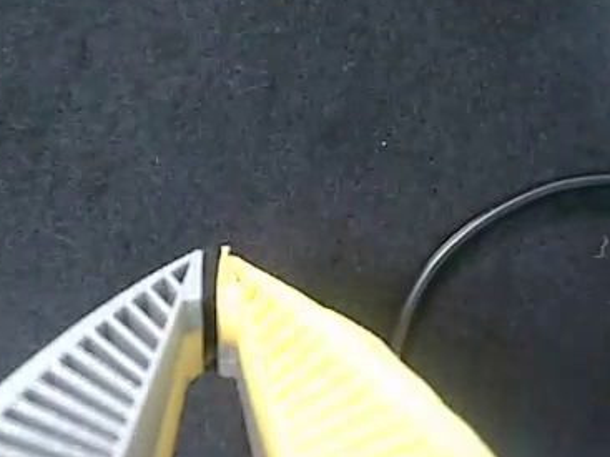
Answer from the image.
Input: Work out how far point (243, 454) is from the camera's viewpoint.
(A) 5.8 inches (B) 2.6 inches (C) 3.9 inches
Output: A
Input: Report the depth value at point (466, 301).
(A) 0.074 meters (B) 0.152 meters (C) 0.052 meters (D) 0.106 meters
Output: B
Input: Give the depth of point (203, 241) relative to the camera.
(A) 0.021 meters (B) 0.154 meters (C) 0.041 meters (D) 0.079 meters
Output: B
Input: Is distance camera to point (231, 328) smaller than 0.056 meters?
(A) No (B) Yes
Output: A
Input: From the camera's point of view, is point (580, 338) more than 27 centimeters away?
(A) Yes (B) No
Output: B
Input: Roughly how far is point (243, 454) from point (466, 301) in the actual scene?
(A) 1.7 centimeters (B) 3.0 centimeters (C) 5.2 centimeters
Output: C
